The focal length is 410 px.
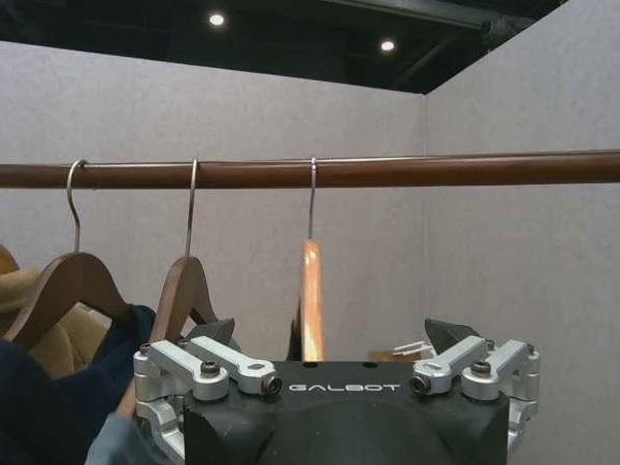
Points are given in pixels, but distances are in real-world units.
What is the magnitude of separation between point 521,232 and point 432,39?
354.9 cm

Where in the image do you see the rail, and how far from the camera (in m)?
(398, 171), 0.313 m

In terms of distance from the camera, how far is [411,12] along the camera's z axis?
361.5 cm

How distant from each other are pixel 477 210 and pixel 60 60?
201.3 centimetres

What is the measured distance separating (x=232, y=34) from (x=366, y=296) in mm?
4170

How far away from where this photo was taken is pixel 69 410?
0.30 metres

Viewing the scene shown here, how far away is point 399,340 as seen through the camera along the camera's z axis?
2.17 meters

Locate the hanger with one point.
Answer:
(311, 292)

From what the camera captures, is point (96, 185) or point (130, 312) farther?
point (130, 312)

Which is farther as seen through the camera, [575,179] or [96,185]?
[96,185]

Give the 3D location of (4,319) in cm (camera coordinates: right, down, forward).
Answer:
(-29.2, 8.3, 38.3)

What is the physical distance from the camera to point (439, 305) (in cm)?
208.6

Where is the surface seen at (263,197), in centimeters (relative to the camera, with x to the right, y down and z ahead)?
(-23.4, -17.7, 203.7)

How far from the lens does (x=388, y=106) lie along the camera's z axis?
7.289 ft

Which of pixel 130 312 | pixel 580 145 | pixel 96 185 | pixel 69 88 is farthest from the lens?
pixel 69 88

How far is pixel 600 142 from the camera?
1.17 metres

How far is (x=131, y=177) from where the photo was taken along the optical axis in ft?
1.14

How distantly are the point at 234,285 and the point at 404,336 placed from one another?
952mm

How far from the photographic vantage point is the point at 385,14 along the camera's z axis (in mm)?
3693
